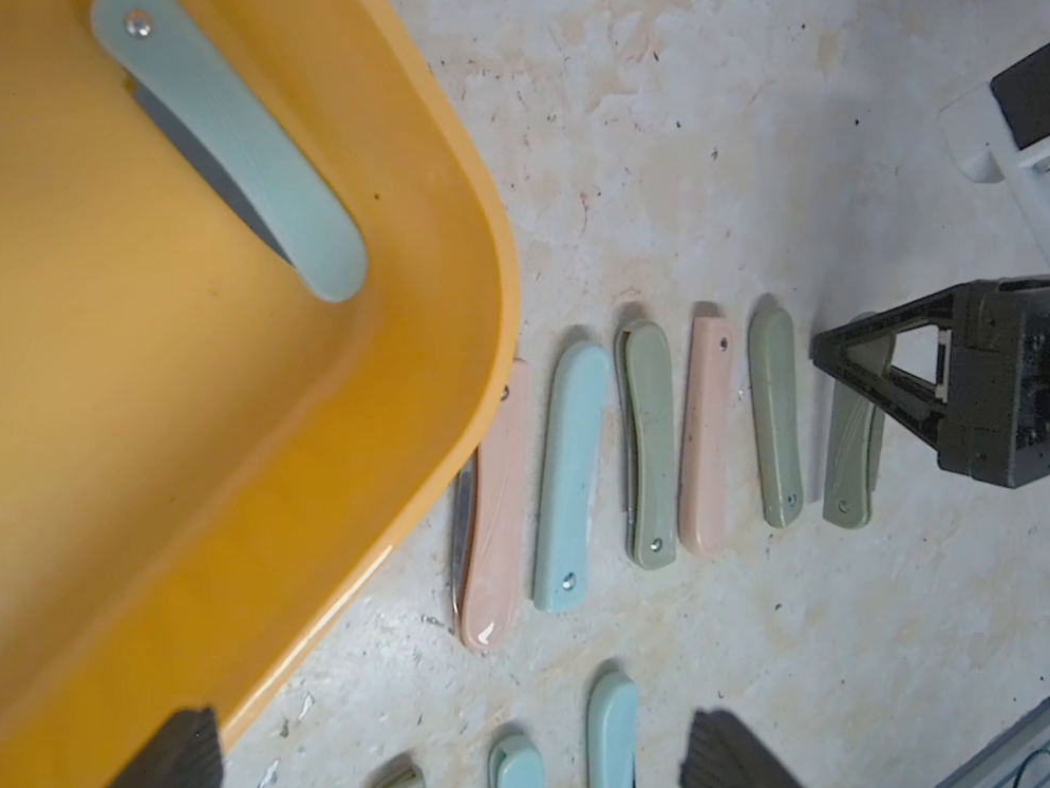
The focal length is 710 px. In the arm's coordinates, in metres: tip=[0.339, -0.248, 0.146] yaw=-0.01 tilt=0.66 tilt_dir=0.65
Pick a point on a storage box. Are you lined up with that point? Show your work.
Storage box: at (413, 173)
Spot straight below the gripper: (189, 471)
Error right in the picture ≈ 0.047 m
Error up in the picture ≈ 0.077 m
Picture right, in the arm's axes = (cos(yaw), sin(yaw)) = (cos(-0.01), sin(-0.01)) = (1.000, -0.010)
Picture up, in the arm's axes = (-sin(yaw), cos(yaw)) = (0.010, 1.000)
Move = error right × picture right + error up × picture up = 0.047 × (1.000, -0.010) + 0.077 × (0.010, 1.000) = (0.048, 0.077) m
Goal = tip + move = (0.339, -0.248) + (0.048, 0.077) = (0.387, -0.171) m
Length of the move = √(0.048² + 0.077²) = 0.091 m
Lined up (within 0.02 m)? 0.091 ≥ 0.02, so no
